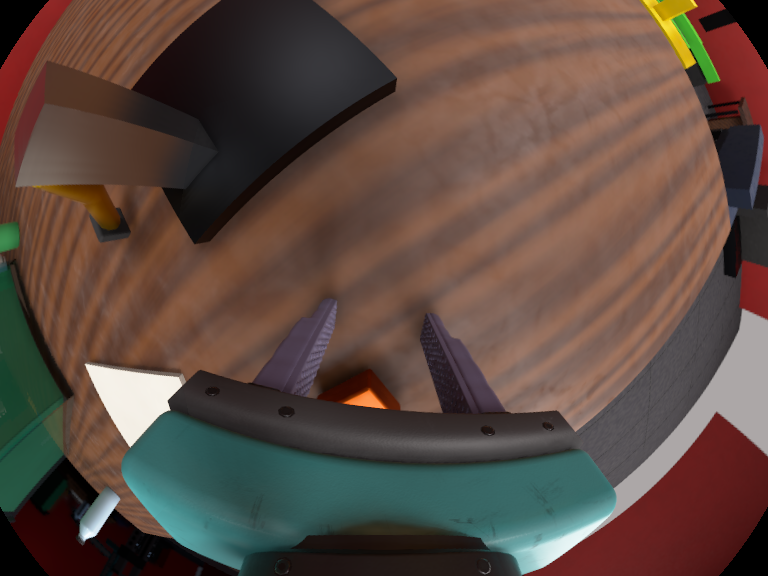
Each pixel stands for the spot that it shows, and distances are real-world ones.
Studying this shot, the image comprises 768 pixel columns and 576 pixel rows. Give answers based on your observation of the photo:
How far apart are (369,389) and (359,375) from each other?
0.085ft

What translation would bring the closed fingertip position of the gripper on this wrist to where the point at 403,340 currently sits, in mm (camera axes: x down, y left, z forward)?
(17, -19, 5)

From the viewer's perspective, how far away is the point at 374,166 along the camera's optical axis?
0.582 feet

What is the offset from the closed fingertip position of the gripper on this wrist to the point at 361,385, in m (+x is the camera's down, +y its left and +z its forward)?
(0.050, 0.014, -0.010)

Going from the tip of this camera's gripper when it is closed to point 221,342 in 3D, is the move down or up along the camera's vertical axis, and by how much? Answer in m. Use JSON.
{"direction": "down", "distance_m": 0.025}

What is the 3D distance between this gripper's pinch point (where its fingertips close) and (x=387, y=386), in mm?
63

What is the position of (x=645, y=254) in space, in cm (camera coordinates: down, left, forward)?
(-3.8, -29.5, 19.5)

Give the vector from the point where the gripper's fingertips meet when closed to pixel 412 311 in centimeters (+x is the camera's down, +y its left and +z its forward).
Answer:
(-0.7, -2.6, -0.1)

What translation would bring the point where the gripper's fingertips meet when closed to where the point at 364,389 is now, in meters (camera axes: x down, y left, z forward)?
(0.051, 0.011, -0.017)

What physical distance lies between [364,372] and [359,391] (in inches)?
0.94

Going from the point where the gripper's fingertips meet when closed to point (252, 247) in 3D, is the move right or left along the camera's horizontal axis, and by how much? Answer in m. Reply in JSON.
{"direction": "left", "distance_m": 0.100}

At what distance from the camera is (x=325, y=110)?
146 millimetres

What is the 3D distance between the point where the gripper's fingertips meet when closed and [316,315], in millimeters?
59

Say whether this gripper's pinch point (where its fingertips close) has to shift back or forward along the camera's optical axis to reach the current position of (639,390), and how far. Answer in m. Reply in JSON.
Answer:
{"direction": "forward", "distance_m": 1.125}

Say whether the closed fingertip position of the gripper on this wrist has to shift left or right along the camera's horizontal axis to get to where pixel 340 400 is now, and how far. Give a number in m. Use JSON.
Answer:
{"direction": "left", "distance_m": 0.030}

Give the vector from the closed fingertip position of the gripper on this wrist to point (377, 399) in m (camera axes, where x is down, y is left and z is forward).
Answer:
(0.060, 0.001, -0.015)

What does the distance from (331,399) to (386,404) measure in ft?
0.15

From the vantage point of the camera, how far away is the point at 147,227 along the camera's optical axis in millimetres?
181

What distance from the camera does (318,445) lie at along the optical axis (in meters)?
0.06

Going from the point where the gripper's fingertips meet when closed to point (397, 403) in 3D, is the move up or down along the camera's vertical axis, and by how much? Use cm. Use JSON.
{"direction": "down", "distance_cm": 7.7}
